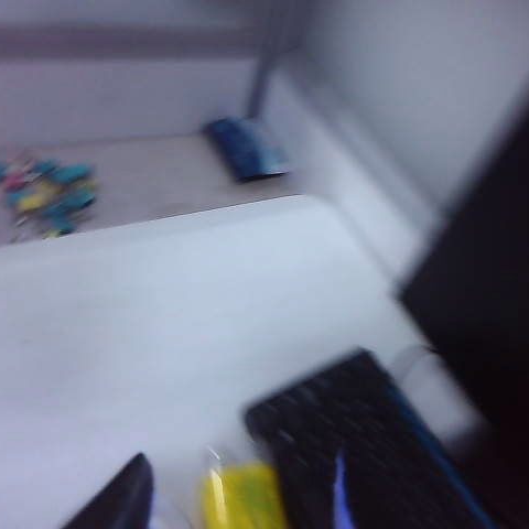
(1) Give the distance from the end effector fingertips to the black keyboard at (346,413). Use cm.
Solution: 37.6
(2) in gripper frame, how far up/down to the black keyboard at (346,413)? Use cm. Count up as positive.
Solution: -27.2
